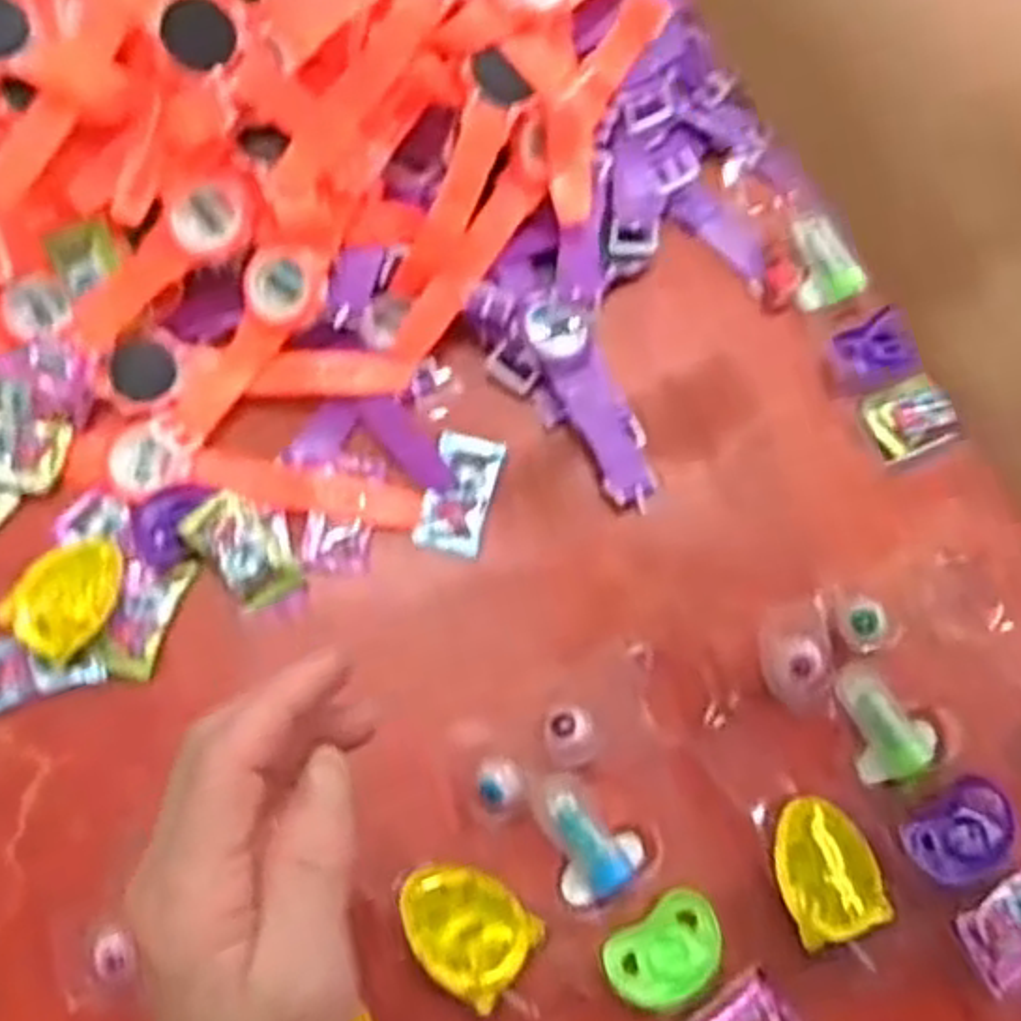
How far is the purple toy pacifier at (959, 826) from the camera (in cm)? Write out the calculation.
Endpoints: (920, 871), (1009, 800)
True span ≈ 4.6 cm
Span in pixels = sqrt((1009 - 920)^2 + (871 - 800)^2) = 114 px
Focal length ≈ 1120 px
Depth = focal length * true span / span in pixels = 1120 * 4.6 / 114 = 45.2 cm
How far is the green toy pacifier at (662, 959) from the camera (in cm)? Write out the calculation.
Endpoints: (614, 992), (717, 914)
True span ≈ 5.0 cm
Span in pixels = sqrt((717 - 614)^2 + (992 - 914)^2) = 129 px
Depth = focal length * true span / span in pixels = 1120 * 5.0 / 129 = 43.4 cm
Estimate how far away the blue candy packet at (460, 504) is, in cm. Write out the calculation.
Endpoints: (476, 435), (443, 554)
True span ≈ 5.6 cm
Span in pixels = sqrt((476 - 443)^2 + (554 - 435)^2) = 123 px
Depth = focal length * true span / span in pixels = 1120 * 5.6 / 123 = 51.0 cm
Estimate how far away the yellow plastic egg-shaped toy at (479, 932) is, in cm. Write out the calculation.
Endpoints: (403, 880), (520, 976)
True span ≈ 5.8 cm
Span in pixels = sqrt((520 - 403)^2 + (976 - 880)^2) = 151 px
Depth = focal length * true span / span in pixels = 1120 * 5.8 / 151 = 43.0 cm
